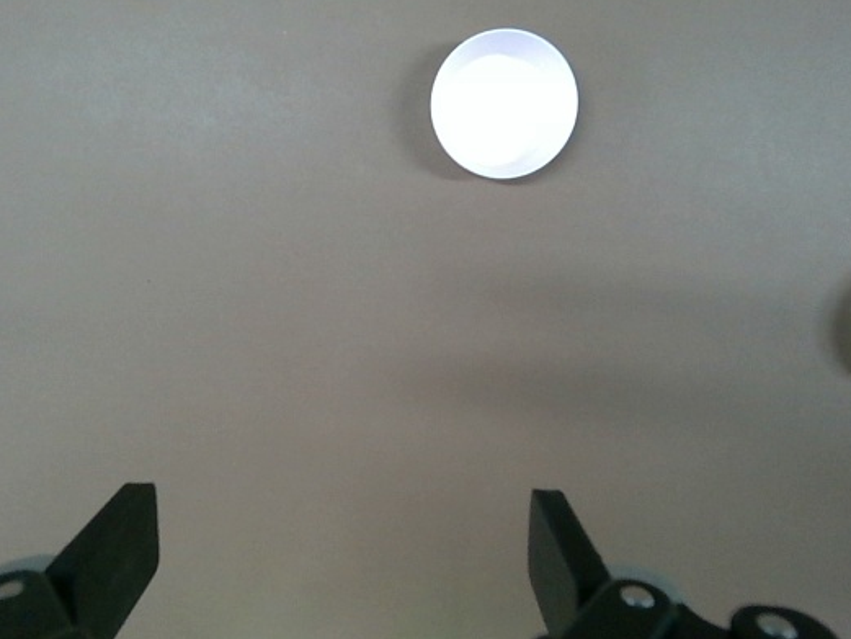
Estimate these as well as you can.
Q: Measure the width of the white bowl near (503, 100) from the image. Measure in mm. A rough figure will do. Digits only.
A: 124
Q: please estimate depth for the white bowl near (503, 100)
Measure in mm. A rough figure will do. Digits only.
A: 551
